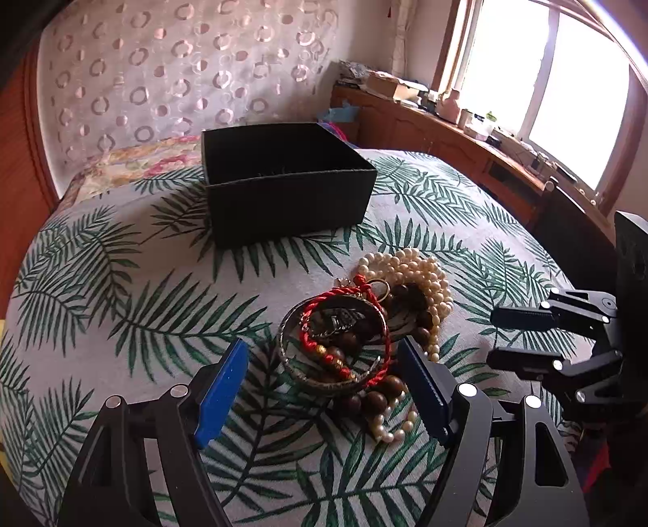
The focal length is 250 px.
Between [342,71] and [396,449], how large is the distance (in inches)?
94.39

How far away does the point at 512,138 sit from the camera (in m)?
1.040

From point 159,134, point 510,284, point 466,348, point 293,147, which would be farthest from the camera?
point 159,134

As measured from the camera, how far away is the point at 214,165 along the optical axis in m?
0.222

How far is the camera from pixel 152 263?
15.8 cm

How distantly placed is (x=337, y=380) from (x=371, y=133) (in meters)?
1.889

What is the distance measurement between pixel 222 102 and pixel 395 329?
204.8 cm

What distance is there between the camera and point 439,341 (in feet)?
0.504

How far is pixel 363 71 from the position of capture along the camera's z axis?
148.5 centimetres

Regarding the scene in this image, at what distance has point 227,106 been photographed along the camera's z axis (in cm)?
149.7

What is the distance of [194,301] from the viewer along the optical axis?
0.477ft

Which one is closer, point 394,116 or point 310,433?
point 310,433

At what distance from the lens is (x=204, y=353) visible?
125 millimetres

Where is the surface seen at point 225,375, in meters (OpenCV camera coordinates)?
(-0.039, 0.039, 0.087)

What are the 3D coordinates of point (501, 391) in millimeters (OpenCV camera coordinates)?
(128, 83, 131)

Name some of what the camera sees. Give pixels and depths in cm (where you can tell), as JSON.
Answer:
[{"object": "red cord bracelet", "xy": [344, 320]}, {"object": "black box", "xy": [283, 190], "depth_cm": 15.8}, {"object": "pearl necklace", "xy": [421, 276]}, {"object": "wooden sideboard", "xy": [465, 137], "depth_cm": 102.6}, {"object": "metal bangle", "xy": [330, 379]}]

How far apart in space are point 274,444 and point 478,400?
9.3 centimetres

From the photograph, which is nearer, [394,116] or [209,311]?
[209,311]
